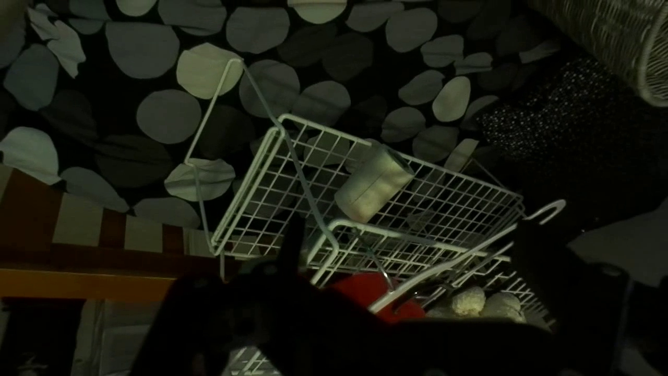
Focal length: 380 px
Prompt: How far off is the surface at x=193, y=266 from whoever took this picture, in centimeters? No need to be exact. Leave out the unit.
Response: 68

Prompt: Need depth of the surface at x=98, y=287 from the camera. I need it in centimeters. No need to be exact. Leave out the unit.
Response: 60

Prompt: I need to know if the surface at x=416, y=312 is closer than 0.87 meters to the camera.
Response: yes

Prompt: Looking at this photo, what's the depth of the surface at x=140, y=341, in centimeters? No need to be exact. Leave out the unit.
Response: 171

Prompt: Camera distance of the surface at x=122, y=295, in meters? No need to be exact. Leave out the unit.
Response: 0.63

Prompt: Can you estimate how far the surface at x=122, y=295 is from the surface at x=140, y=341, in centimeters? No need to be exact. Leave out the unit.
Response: 130

